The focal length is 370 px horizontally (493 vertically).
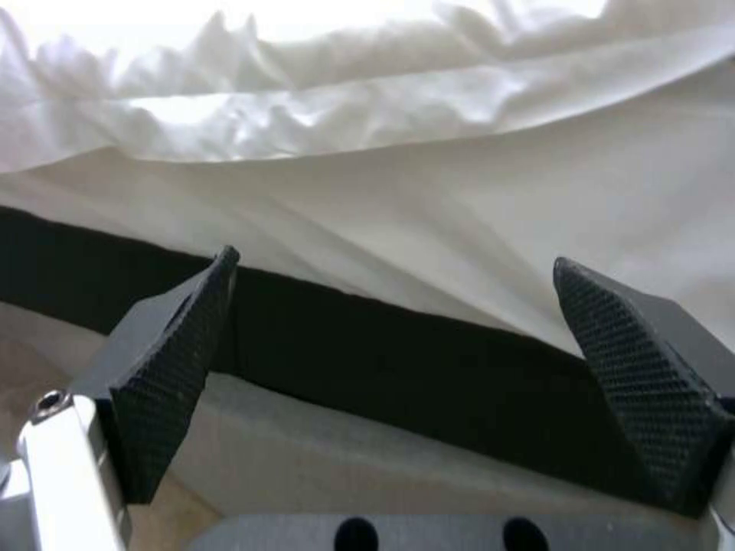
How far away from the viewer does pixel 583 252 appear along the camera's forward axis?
28.8cm

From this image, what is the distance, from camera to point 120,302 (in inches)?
18.52

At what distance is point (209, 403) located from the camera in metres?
0.464

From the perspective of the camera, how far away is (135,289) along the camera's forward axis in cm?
45.4

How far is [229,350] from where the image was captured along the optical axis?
1.492 ft

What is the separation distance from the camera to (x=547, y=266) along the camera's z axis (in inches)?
11.76
